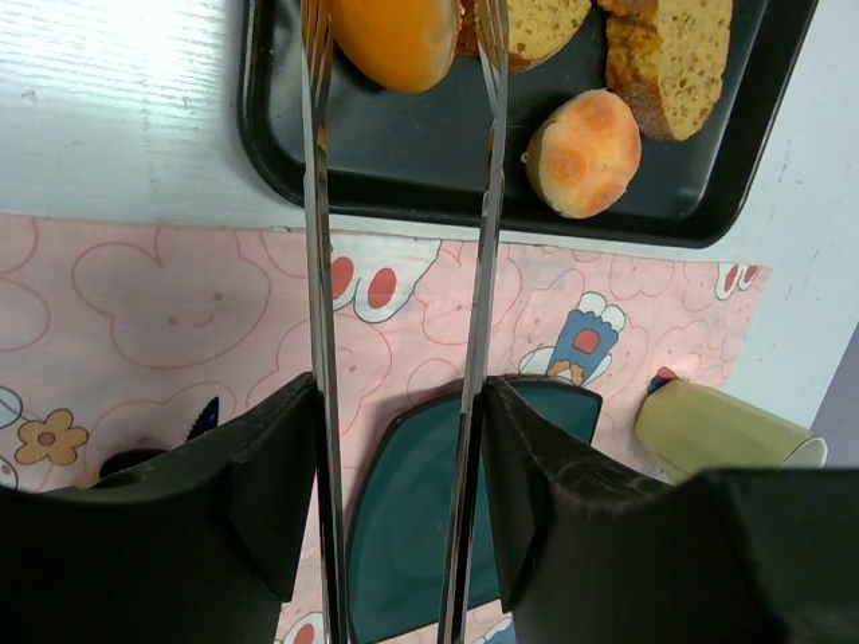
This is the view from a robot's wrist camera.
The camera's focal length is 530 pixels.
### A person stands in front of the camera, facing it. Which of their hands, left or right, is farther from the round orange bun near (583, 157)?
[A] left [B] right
B

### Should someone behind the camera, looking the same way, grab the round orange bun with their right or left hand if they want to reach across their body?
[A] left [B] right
A

